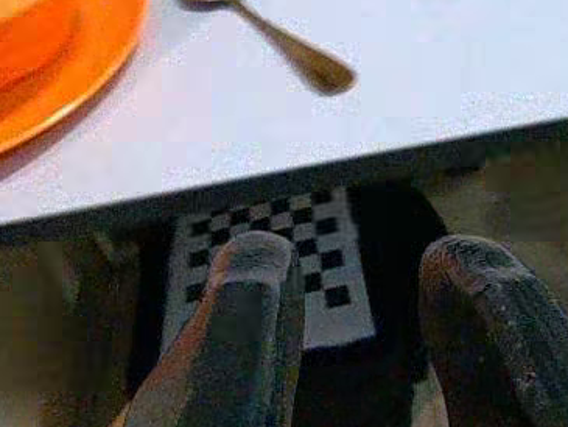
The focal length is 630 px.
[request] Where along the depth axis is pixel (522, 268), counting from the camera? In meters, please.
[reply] 0.084 m.
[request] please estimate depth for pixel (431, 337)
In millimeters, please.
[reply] 101 mm.
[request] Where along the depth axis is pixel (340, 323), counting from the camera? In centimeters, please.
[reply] 74.6 cm.
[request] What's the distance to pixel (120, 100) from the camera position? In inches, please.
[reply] 13.1 in.
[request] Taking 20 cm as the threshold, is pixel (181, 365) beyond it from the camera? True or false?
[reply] False.
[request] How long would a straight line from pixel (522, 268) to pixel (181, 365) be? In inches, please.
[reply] 1.8 in.
